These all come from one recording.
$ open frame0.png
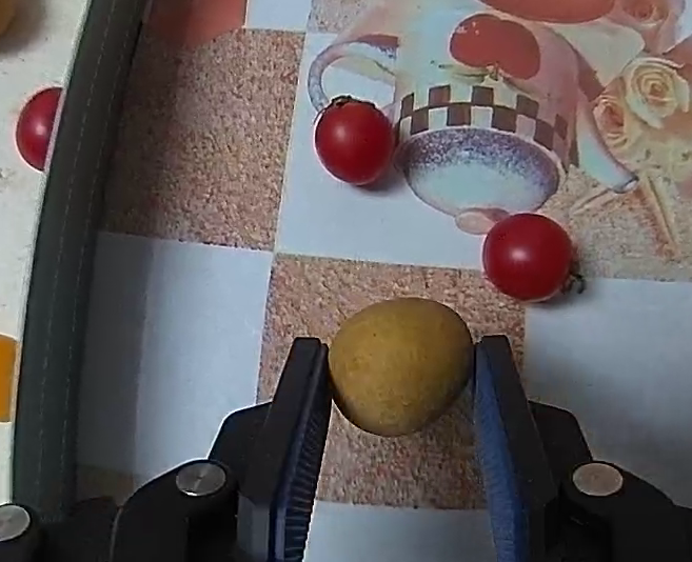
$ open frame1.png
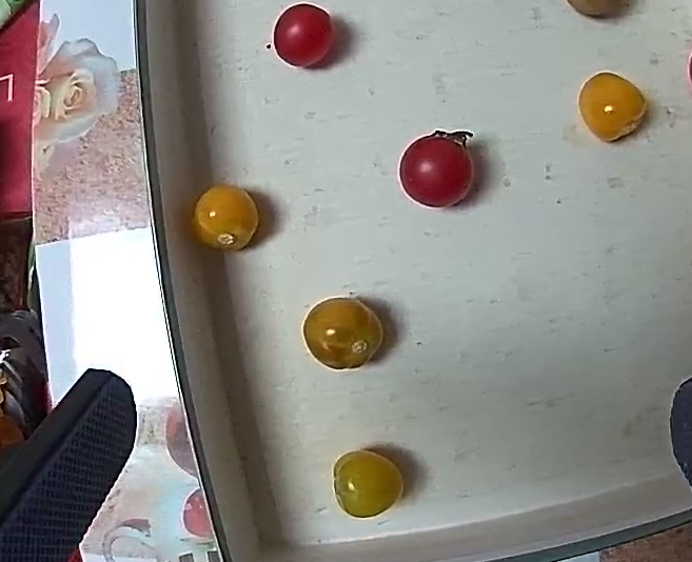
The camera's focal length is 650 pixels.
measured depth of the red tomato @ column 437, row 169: 195 mm.
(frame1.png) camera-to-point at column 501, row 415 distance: 211 mm.
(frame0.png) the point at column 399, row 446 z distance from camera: 159 mm.
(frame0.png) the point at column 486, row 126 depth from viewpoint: 171 mm.
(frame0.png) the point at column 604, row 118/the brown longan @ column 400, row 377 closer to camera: The brown longan @ column 400, row 377.
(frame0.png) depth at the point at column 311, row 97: 173 mm.
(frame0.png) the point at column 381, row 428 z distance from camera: 113 mm.
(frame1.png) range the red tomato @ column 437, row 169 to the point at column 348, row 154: 38 mm.
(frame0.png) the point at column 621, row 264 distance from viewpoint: 165 mm.
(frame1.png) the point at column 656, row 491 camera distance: 197 mm.
